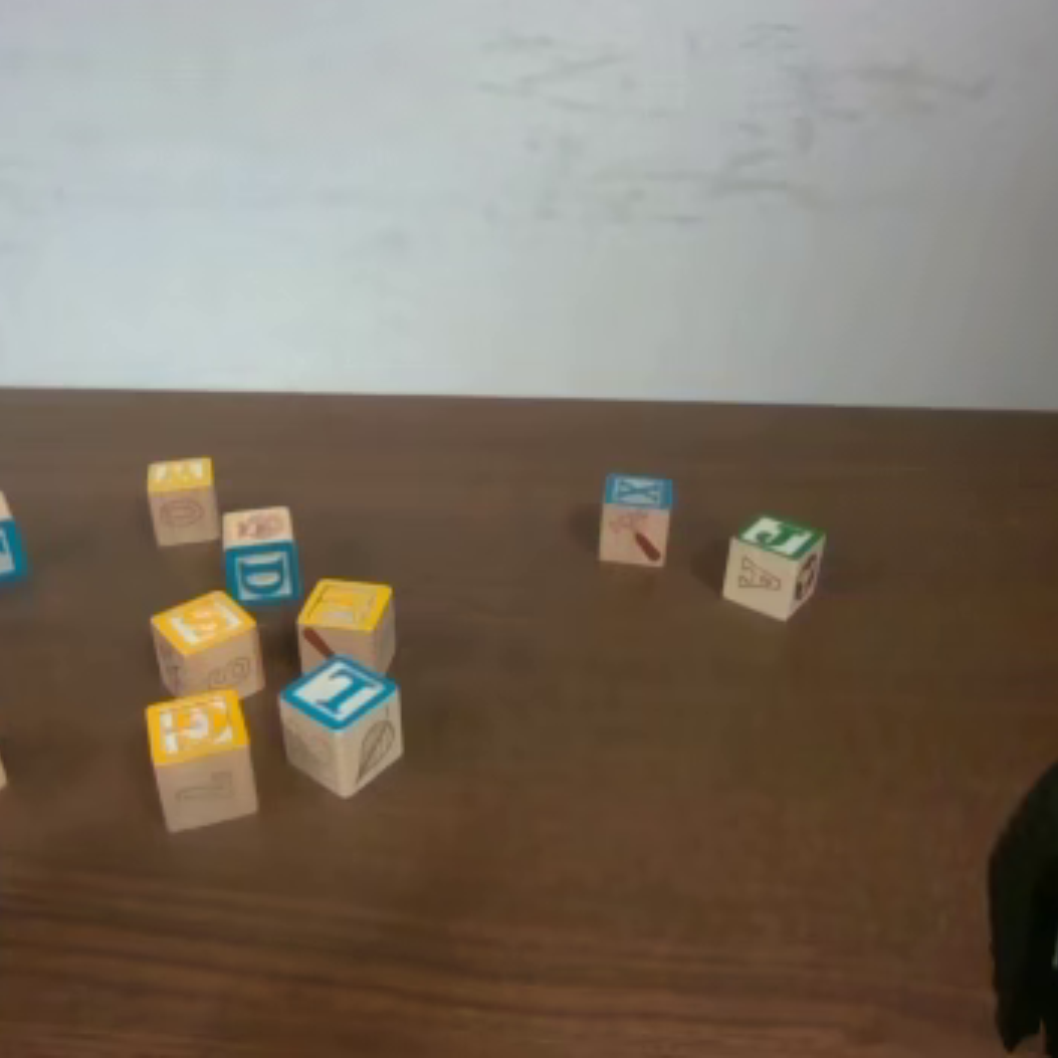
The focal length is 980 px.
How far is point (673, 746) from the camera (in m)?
0.349
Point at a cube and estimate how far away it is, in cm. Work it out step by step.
Location: (339, 700)
Edges: (292, 763), (394, 683)
Size in pixels = √((394 − 292)² + (763 − 683)²) = 130 px
Physical size ≈ 4.5 cm
Distance = focal length × physical size ÷ size in pixels = 980 × 4.5 ÷ 130 = 33.9 cm
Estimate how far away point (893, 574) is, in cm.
44.3
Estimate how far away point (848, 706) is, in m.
0.366
